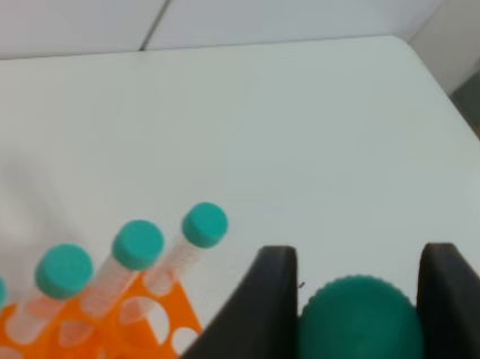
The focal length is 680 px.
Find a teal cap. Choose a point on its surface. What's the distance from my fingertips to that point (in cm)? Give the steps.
Where the fingertips would meet: pixel (359, 294), depth ≈ 12.4 cm
Teal cap: pixel (359, 338), depth ≈ 10.4 cm
Forward = object depth - fingertip depth = 10.4 - 12.4 = -2.0 cm
Right of the fingertips ≈ 0.0 cm
Down from the fingertips ≈ 0.2 cm
Total distance = sqrt(forward^2 + right^2 + down^2) = sqrt((-2.0)^2 + 0.0^2 + 0.2^2) = 2.0 cm
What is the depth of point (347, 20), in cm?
68.4
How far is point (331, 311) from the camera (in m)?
0.11
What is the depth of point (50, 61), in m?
0.47
